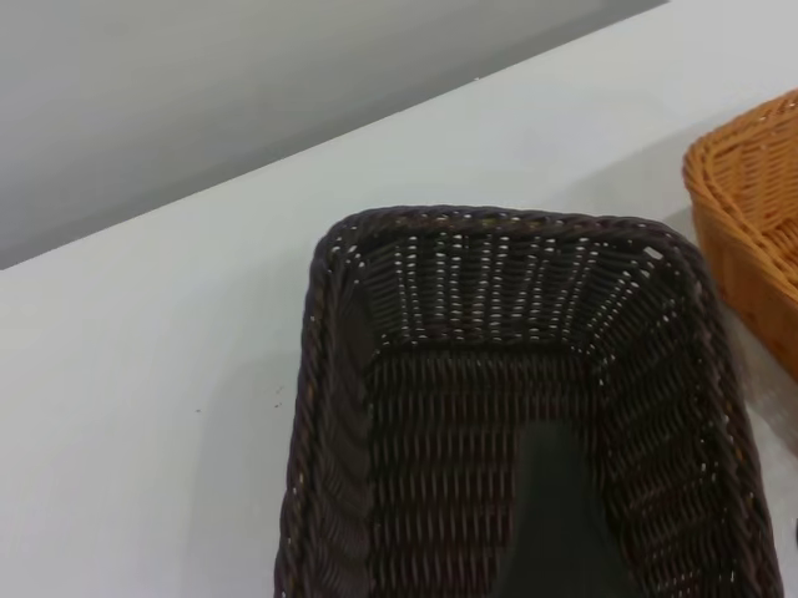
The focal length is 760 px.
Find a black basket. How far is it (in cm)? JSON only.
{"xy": [500, 411], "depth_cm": 44.5}
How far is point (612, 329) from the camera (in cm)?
44.4
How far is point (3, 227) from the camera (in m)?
0.574
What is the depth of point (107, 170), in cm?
58.2
